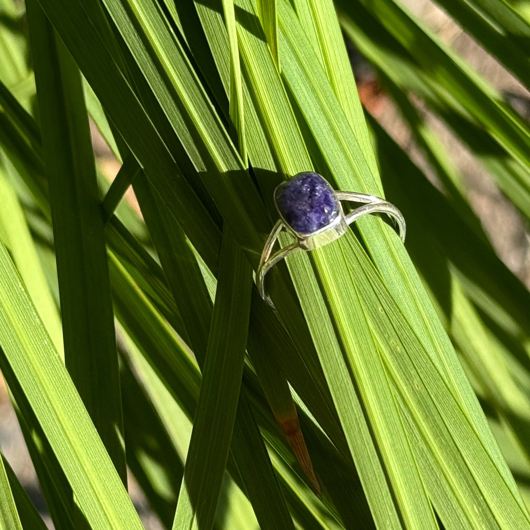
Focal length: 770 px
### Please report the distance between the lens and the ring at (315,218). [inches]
Somewhere near 4.0 inches.

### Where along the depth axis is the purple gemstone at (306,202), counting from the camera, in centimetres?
The purple gemstone at (306,202) sits about 10.0 centimetres away.

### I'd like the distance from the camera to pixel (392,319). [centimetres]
About 10.1 centimetres.

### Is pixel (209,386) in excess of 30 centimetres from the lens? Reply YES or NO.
NO

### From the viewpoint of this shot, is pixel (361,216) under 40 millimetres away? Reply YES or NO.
NO

